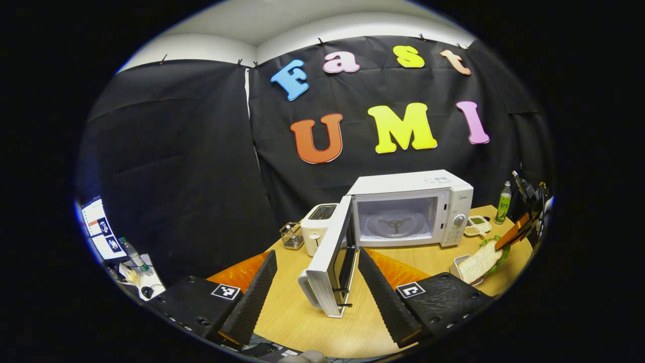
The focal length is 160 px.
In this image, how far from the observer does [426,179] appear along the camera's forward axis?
46.8 cm

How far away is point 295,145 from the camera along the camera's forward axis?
87.3cm

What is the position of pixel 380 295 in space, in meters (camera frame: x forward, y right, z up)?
(0.076, 0.040, -0.083)

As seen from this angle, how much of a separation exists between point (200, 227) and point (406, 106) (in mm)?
1303

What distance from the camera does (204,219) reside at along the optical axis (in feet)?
2.141

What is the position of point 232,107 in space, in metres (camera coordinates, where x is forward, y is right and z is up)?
(0.758, -0.528, 0.521)

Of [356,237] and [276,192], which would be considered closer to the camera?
[356,237]

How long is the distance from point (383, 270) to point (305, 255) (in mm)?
515

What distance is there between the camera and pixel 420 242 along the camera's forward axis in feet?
1.443

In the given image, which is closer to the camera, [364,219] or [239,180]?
[364,219]

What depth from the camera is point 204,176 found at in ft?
2.177

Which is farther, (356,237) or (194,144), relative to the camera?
(194,144)

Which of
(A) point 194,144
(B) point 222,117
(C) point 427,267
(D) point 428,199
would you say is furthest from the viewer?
(B) point 222,117

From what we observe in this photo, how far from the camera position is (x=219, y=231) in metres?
0.712

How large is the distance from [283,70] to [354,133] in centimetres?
68.5

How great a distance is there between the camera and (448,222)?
0.358 meters

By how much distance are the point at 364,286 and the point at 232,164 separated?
0.865m

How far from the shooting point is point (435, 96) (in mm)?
599

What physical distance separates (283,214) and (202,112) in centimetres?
85.5

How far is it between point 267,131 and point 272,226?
0.667m

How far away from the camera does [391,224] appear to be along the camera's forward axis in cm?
56.2

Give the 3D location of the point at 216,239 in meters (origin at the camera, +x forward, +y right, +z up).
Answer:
(0.692, -0.561, -0.343)

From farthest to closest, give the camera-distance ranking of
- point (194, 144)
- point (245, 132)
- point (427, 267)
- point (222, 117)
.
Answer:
point (245, 132)
point (222, 117)
point (194, 144)
point (427, 267)
